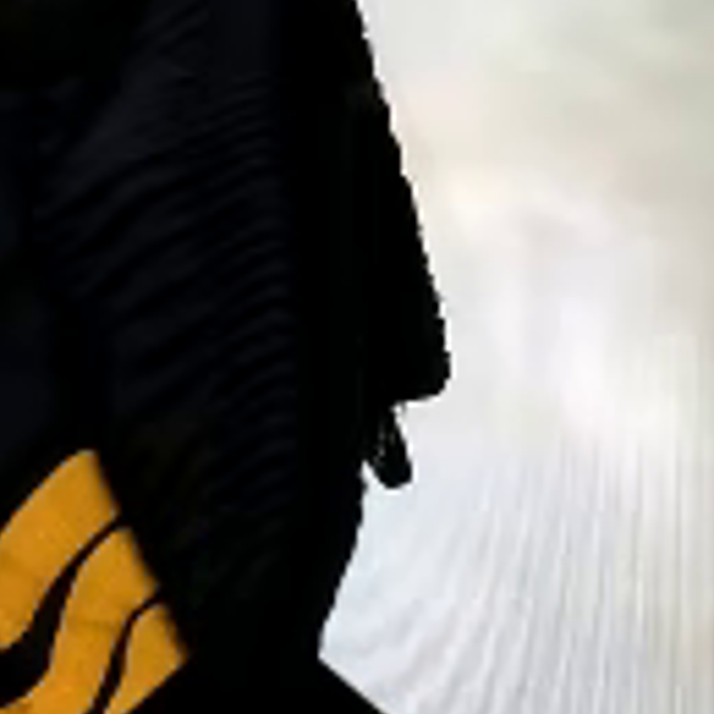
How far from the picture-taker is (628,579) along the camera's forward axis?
28.0 centimetres

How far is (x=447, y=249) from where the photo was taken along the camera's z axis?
285mm

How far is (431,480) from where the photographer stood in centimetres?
28.5

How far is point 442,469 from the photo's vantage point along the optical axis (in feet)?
0.935

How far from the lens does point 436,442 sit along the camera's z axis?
28.5cm
